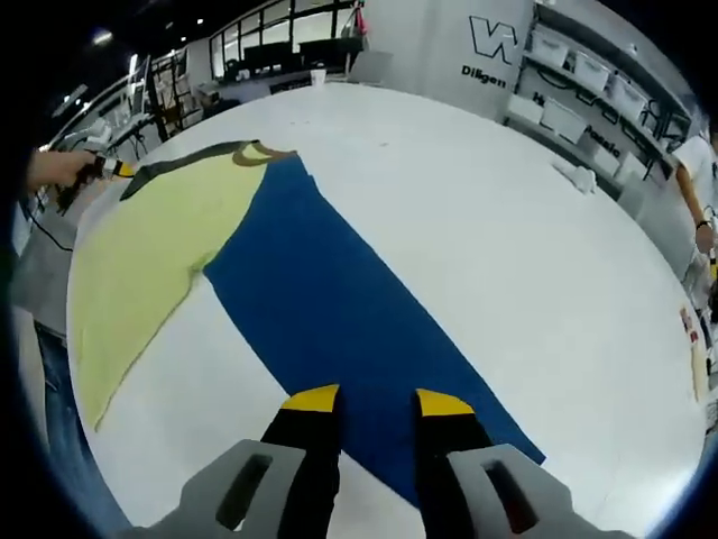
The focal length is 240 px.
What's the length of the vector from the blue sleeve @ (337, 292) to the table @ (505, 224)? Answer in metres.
about 0.219 metres

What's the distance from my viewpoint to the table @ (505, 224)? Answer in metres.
about 0.254 metres

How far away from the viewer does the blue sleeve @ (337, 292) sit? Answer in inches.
about 7.0 inches

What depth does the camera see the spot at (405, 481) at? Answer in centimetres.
about 10.5 centimetres

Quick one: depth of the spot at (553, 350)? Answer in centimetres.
about 16.2 centimetres

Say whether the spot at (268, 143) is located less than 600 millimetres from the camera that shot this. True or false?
true

